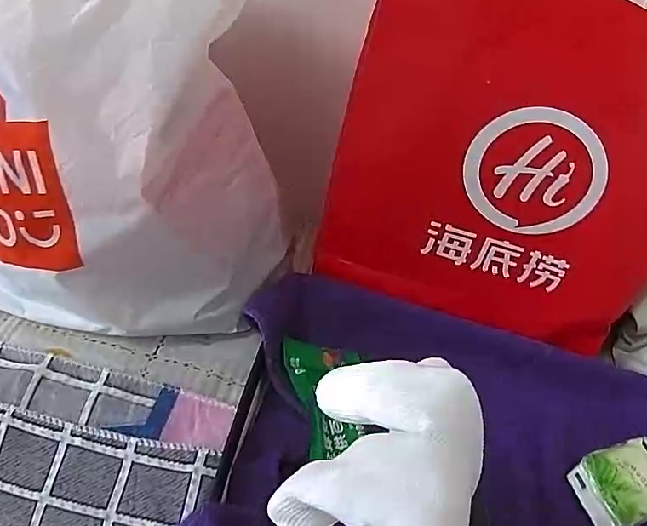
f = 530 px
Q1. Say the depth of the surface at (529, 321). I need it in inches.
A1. 13.6 in

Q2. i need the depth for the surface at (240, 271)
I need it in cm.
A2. 32.9 cm

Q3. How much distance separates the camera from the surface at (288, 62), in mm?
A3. 377 mm

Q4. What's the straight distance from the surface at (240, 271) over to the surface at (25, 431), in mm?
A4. 167 mm

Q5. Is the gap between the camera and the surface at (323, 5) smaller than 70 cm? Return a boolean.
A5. true

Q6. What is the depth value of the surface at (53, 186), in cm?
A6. 22.7 cm

